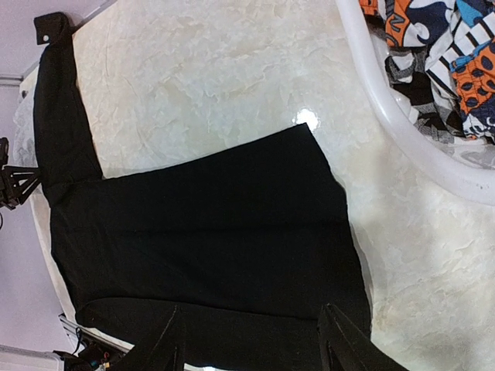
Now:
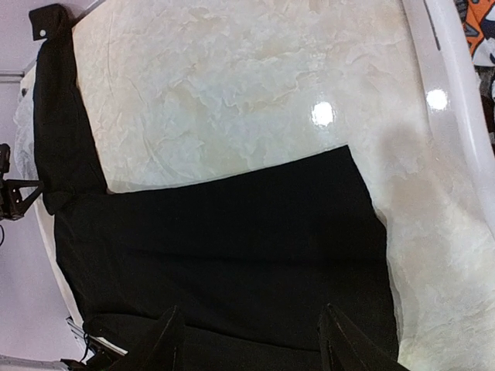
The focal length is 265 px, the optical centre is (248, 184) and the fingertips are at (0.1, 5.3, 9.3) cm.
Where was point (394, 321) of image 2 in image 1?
[363, 282]
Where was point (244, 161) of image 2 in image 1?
[222, 141]
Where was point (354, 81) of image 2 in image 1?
[311, 70]
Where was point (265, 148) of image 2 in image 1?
[239, 129]
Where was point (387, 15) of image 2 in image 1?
[338, 16]
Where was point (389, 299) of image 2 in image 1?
[355, 258]
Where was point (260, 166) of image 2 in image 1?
[235, 144]
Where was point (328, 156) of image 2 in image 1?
[291, 131]
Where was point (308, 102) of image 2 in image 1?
[274, 89]
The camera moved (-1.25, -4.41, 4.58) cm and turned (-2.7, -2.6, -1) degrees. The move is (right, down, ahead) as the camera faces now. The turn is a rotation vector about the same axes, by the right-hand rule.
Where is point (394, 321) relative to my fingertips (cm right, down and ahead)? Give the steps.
Match in image 1: (363, 282)
Lens distortion: too large to triangulate
Depth ≈ 22.3 cm
Right of the camera ≈ 15.4 cm
Down from the camera ≈ 14.4 cm
Offset = (right, down, depth) − fingertips = (15.4, 14.4, 22.3) − (0.1, 5.3, 9.3) = (15.3, 9.1, 13.0) cm
Is that point where the fingertips would close? no
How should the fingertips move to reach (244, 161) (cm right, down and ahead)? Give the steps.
Match in image 1: (222, 141)
Lens distortion: small
Corrected for the turn = (222, 141) rotated by (2.7, 2.6, 1) degrees = (235, 128)
Disparity in y = 128 − 161 = -33 px
Pixels from centre = 128 − 184 = -56 px
Depth = (focal length × move down − pixels from centre × move ahead) ÷ disparity = (265 × (-4.41) − (-56) × 4.58) ÷ (-33) = (-1168.65 − (-256.48)) ÷ (-33) = -912.17 ÷ (-33) = 27.6 cm
Right of the camera = (x − centre x) × depth ÷ focal length = (244 − 248) × 27.6 ÷ 265 = -0.4 cm
Down from the camera = (y − centre y) × depth ÷ focal length = (161 − 184) × 27.6 ÷ 265 = -2.4 cm
Offset = (right, down, depth) − fingertips = (-0.4, -2.4, 27.6) − (0.1, 5.3, 9.3) = (-0.5, -7.7, 18.3) cm
Is that point where the fingertips would close? no
